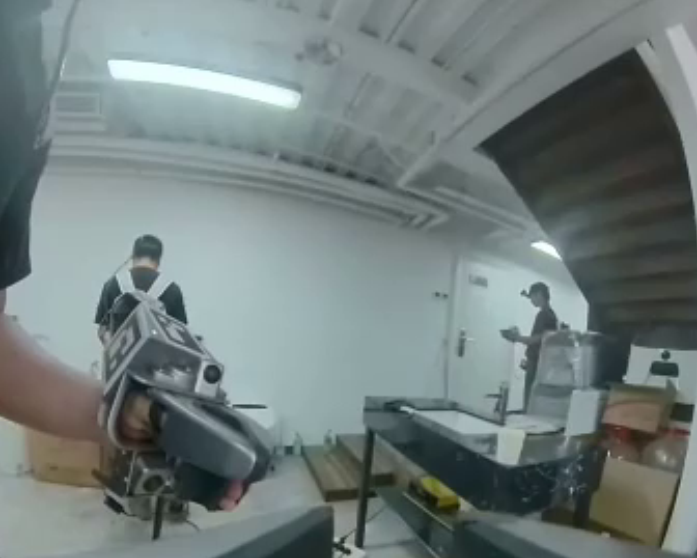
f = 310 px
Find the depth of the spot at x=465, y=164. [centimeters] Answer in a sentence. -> I'd say 249 centimetres.
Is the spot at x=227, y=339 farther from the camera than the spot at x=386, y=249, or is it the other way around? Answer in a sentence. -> The farther one is the spot at x=386, y=249.
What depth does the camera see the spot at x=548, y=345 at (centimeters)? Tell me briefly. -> 205 centimetres or so.
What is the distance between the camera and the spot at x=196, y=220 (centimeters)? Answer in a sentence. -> The depth is 292 centimetres.
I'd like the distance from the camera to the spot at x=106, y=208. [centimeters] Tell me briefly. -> 271 centimetres or so.
